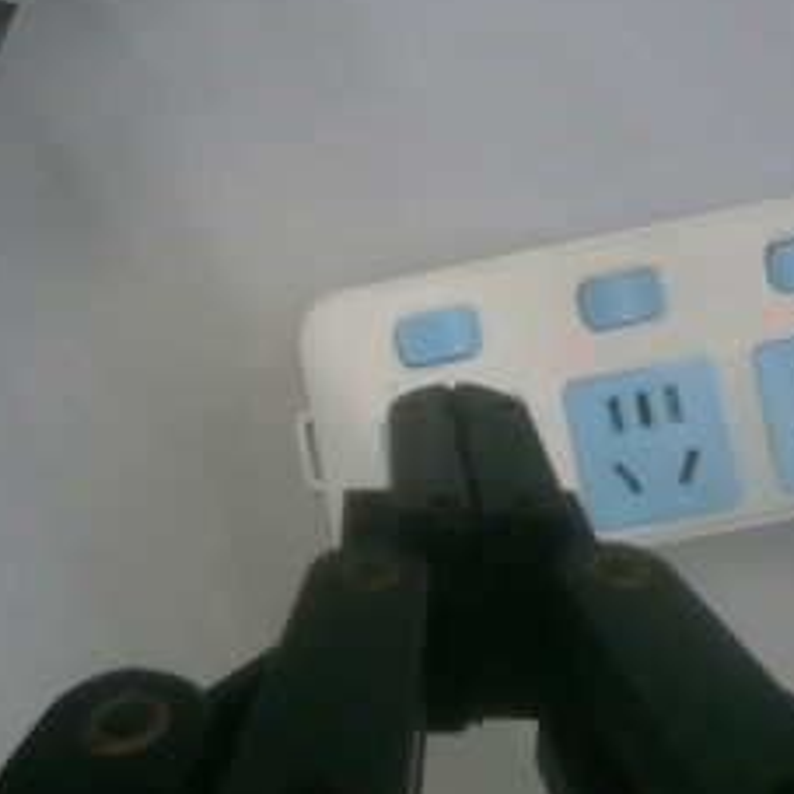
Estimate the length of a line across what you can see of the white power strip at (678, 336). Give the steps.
Physical span: about 6.9 cm
Opposite edges: (655, 224), (718, 529)
Span in the image = sqrt((718 - 655)^2 + (529 - 224)^2) = 311 px
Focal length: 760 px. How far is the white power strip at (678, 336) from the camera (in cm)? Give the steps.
Depth = focal length * physical span / span in the image = 760 * 6.9 / 311 = 16.9 cm
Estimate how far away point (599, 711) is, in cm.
6.1
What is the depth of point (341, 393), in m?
0.176
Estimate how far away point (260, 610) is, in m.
0.206
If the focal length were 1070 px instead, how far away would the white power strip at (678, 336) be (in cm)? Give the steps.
Depth = focal length * physical span / span in the image = 1070 * 6.9 / 311 = 23.7 cm
